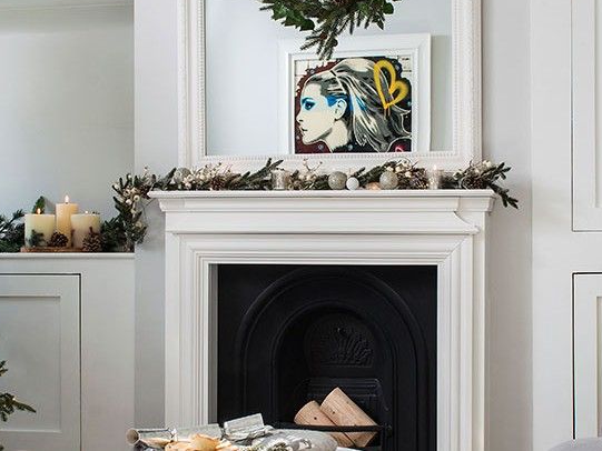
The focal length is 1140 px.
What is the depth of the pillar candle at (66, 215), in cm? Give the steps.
Edges: (65, 195), (68, 242)
True span ≈ 16.6 cm
Span in pixels = √((68 − 65)² + (242 − 195)²) = 47 px
Depth = focal length × true span / span in pixels = 1140 × 16.6 / 47 = 402.6 cm
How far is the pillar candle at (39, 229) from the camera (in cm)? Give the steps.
Edges: (39, 213), (39, 248)
True span ≈ 12.1 cm
Span in pixels = 248 − 213 = 35 px
Depth = focal length × true span / span in pixels = 1140 × 12.1 / 35 = 394.1 cm
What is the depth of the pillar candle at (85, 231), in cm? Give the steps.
Edges: (84, 212), (84, 249)
True span ≈ 12.9 cm
Span in pixels = 249 − 212 = 37 px
Depth = focal length × true span / span in pixels = 1140 × 12.9 / 37 = 397.5 cm
